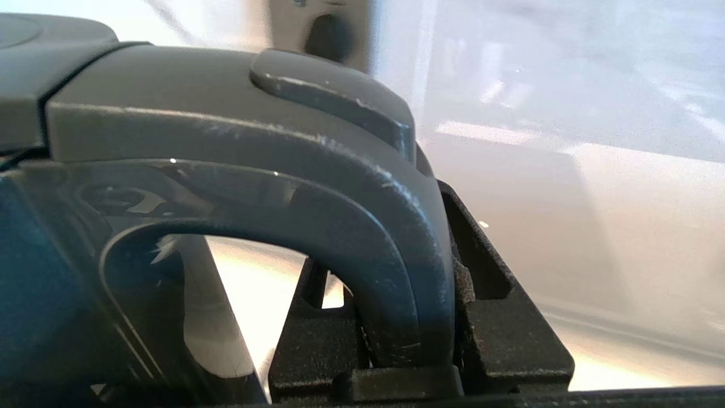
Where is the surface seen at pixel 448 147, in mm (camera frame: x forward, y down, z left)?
(288, -46, -66)

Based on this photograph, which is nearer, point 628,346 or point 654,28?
point 654,28

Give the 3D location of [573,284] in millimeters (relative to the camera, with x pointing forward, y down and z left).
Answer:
(317, 69, -183)

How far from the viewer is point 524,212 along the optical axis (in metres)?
0.297

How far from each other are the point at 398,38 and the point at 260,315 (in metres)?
0.283

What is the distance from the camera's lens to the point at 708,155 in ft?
0.769

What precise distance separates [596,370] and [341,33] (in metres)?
0.389

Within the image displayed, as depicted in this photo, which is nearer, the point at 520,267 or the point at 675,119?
the point at 675,119

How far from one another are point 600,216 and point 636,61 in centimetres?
11.3

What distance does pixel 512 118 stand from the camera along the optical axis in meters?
0.261

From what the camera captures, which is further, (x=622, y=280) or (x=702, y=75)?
(x=622, y=280)

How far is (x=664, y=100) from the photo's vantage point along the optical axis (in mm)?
226

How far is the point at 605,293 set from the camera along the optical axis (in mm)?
313

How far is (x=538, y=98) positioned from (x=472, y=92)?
4.5 cm

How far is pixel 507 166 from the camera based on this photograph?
11.08 inches

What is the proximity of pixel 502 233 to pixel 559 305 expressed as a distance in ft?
0.307

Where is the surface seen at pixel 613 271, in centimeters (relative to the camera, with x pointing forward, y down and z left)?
(29.9, 5.5, -20.6)

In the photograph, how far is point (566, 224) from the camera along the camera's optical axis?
0.956 ft

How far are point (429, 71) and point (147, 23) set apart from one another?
0.246m

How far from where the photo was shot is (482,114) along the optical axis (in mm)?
266

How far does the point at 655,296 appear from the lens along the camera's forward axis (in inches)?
11.78
